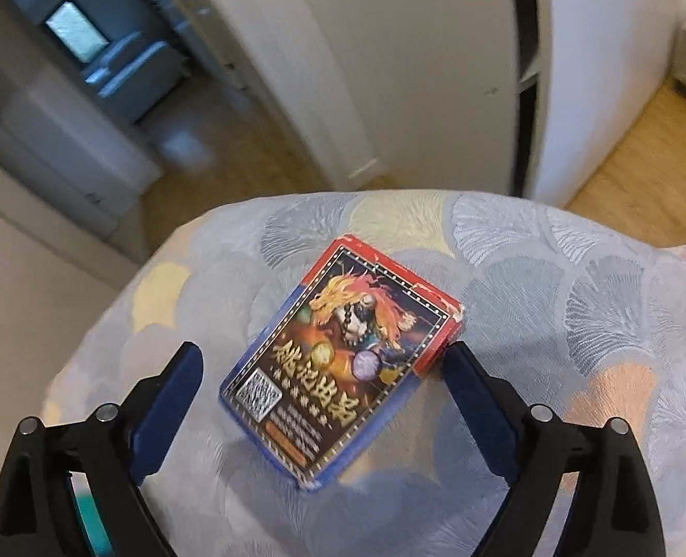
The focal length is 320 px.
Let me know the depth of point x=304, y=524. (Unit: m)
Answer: Around 0.108 m.
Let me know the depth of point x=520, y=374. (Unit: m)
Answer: Around 0.107 m.
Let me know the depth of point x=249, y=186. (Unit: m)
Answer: Around 1.399 m.
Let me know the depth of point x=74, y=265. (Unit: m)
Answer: Around 0.704 m.
